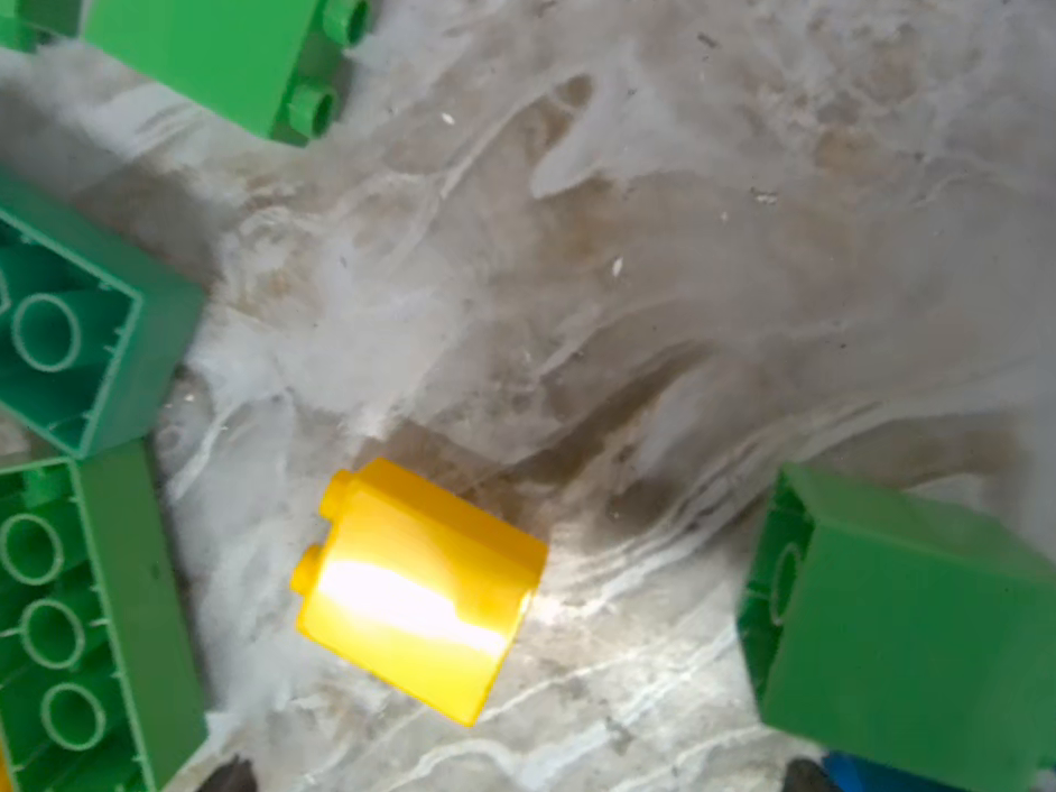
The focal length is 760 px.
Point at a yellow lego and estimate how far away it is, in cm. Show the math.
Location: (417, 585)
Edge pixels: (326, 540), (514, 639)
Apparent size = √((514 − 326)² + (639 − 540)²) = 212 px
Actual size ≈ 3.8 cm
Distance = focal length × actual size ÷ apparent size = 760 × 3.8 ÷ 212 = 13.6 cm
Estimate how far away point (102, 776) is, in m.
0.151
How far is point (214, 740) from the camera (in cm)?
16.8
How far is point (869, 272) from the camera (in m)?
0.131
